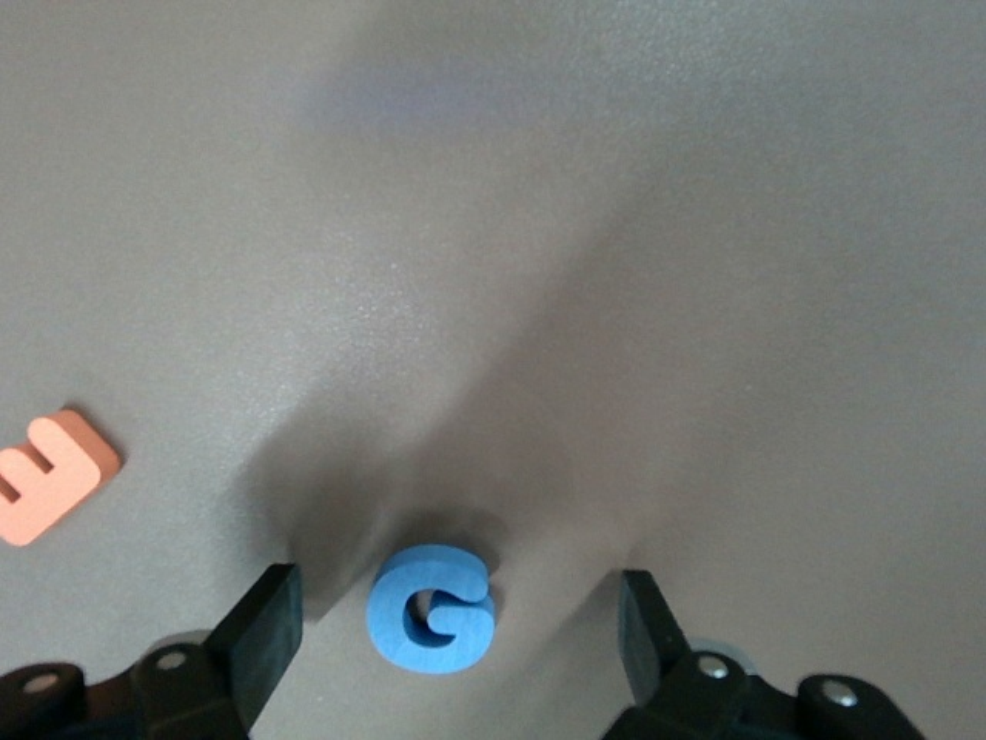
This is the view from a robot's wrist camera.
[request] To narrow the gap between the small blue letter at column 456, row 639 and the orange letter at column 50, row 474 by nudging only the orange letter at column 50, row 474, which side of the orange letter at column 50, row 474 do you touch, right or left, in the camera's view?
[reply] Left
[request] A robot computes the horizontal offset from the small blue letter at column 456, row 639 to the orange letter at column 50, row 474 in image pixels, with x increasing rightward. Is that offset negative or positive?
[reply] Negative
[request] If the picture were mirrored top-to-bottom, would the orange letter at column 50, row 474 then sit nearer the bottom edge than the small blue letter at column 456, row 639?
[reply] Yes
